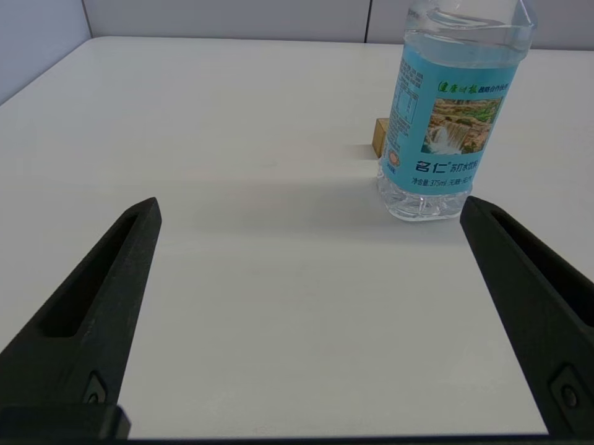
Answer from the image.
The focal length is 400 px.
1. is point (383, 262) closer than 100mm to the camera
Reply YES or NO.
NO.
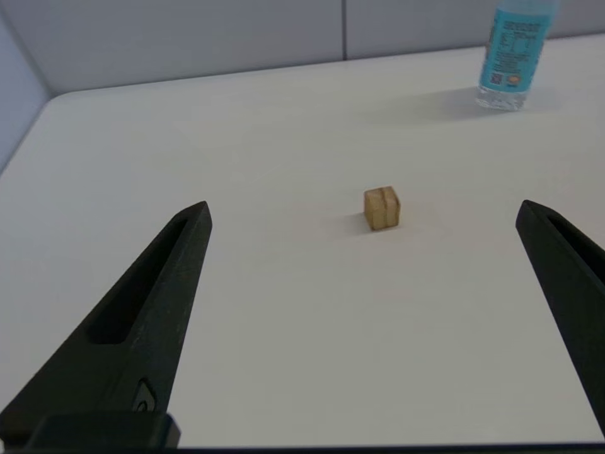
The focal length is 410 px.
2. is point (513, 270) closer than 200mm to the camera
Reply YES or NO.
NO.
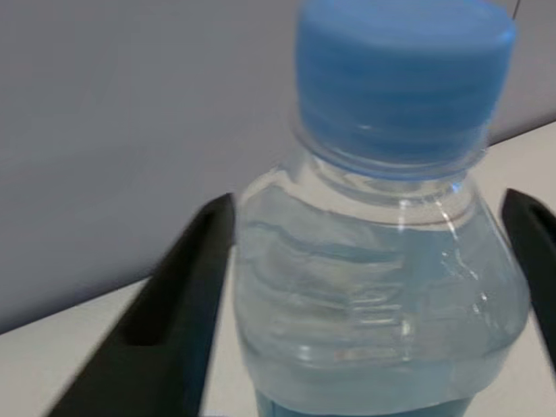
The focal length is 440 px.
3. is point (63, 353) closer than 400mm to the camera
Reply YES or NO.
YES.
